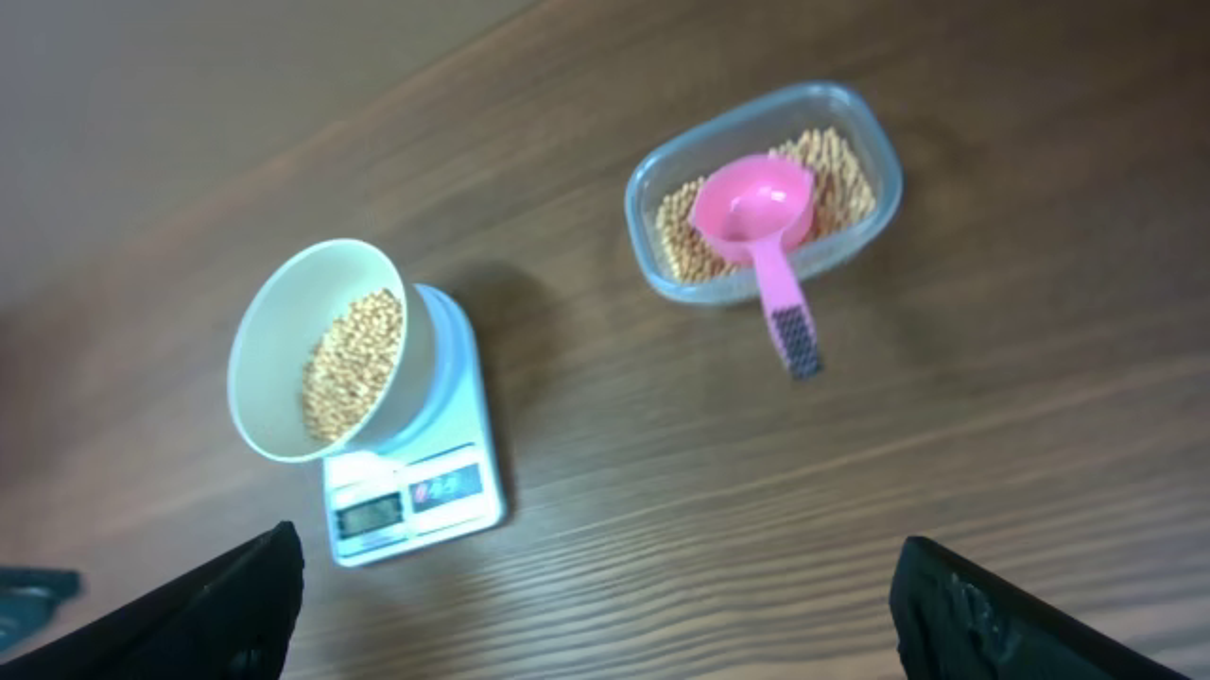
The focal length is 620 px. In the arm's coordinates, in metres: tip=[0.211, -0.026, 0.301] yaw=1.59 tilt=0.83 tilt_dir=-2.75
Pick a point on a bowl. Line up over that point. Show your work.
Bowl: at (343, 267)
Where the gripper would land: (791, 553)
Offset right in the image ≈ -0.315 m
Offset up in the image ≈ 0.211 m
Image right, in the arm's axes = (cos(yaw), sin(yaw)) = (cos(1.59), sin(1.59)) = (-0.019, 1.000)
Image up, in the arm's axes = (-sin(yaw), cos(yaw)) = (-1.000, -0.019)
Move = offset right × image right + offset up × image up = -0.315 × (-0.019, 1.000) + 0.211 × (-1.000, -0.019) = (-0.205, -0.319) m
New position = tip + move = (0.211, -0.026) + (-0.205, -0.319) = (0.006, -0.345) m
Length of the move = √((-0.205)² + (-0.319)²) = 0.379 m
Lined up before the move (within 0.02 m)? 0.379 ≥ 0.02, so no
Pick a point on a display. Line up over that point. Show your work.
Display: at (460, 482)
Where the gripper would land: (791, 553)
Offset right in the image ≈ -0.230 m
Offset up in the image ≈ 0.047 m
Image right, in the arm's axes = (cos(yaw), sin(yaw)) = (cos(1.59), sin(1.59)) = (-0.019, 1.000)
Image up, in the arm's axes = (-sin(yaw), cos(yaw)) = (-1.000, -0.019)
Move = offset right × image right + offset up × image up = -0.230 × (-0.019, 1.000) + 0.047 × (-1.000, -0.019) = (-0.043, -0.231) m
New position = tip + move = (0.211, -0.026) + (-0.043, -0.231) = (0.168, -0.257) m
Length of the move = √((-0.043)² + (-0.231)²) = 0.235 m
Lined up before the move (within 0.02 m)? 0.235 ≥ 0.02, so no
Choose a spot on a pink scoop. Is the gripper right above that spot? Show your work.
Pink scoop: at (749, 216)
Where the gripper would land: (791, 553)
Offset right in the image ≈ -0.005 m
Offset up in the image ≈ 0.213 m
Image right, in the arm's axes = (cos(yaw), sin(yaw)) = (cos(1.59), sin(1.59)) = (-0.019, 1.000)
Image up, in the arm's axes = (-sin(yaw), cos(yaw)) = (-1.000, -0.019)
Move = offset right × image right + offset up × image up = -0.005 × (-0.019, 1.000) + 0.213 × (-1.000, -0.019) = (-0.213, -0.009) m
New position = tip + move = (0.211, -0.026) + (-0.213, -0.009) = (-0.002, -0.035) m
Length of the move = √((-0.213)² + (-0.009)²) = 0.213 m
Lined up (within 0.02 m)? 0.213 ≥ 0.02, so no
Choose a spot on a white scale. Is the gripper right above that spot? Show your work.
White scale: at (401, 507)
Where the gripper would land: (791, 553)
Offset right in the image ≈ -0.283 m
Offset up in the image ≈ 0.030 m
Image right, in the arm's axes = (cos(yaw), sin(yaw)) = (cos(1.59), sin(1.59)) = (-0.019, 1.000)
Image up, in the arm's axes = (-sin(yaw), cos(yaw)) = (-1.000, -0.019)
Move = offset right × image right + offset up × image up = -0.283 × (-0.019, 1.000) + 0.030 × (-1.000, -0.019) = (-0.025, -0.284) m
New position = tip + move = (0.211, -0.026) + (-0.025, -0.284) = (0.186, -0.310) m
Length of the move = √((-0.025)² + (-0.284)²) = 0.285 m
Lined up (within 0.02 m)? 0.285 ≥ 0.02, so no
